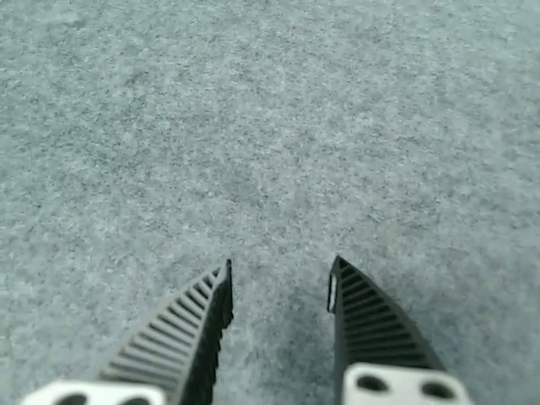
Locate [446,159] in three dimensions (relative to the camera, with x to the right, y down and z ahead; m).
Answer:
(0.097, -0.023, 0.209)

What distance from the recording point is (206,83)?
240mm

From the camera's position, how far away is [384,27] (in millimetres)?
265

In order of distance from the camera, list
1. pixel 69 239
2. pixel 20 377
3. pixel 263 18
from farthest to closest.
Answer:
pixel 263 18
pixel 69 239
pixel 20 377

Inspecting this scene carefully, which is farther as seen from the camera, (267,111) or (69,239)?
(267,111)

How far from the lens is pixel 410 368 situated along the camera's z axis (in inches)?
3.20

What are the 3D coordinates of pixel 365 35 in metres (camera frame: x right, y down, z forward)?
(0.065, -0.114, 0.261)

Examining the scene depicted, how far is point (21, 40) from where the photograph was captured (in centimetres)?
26.0

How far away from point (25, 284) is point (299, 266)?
5.05 inches

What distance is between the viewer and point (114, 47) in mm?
256

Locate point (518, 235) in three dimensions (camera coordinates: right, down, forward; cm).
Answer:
(12.2, 1.6, 18.7)

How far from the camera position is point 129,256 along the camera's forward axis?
0.18 meters

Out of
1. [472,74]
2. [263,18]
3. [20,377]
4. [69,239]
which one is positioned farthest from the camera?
[263,18]

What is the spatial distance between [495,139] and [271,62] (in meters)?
0.14

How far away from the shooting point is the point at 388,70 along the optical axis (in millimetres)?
244

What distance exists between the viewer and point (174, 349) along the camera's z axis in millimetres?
88

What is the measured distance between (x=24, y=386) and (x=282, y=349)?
0.355 feet

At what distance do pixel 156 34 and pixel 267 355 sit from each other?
0.22 metres

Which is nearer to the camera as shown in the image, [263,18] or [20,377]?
[20,377]

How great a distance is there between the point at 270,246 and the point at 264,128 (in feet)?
0.24

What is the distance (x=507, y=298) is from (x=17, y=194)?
247 millimetres

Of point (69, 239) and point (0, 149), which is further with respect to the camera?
point (0, 149)

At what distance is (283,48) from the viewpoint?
256 millimetres
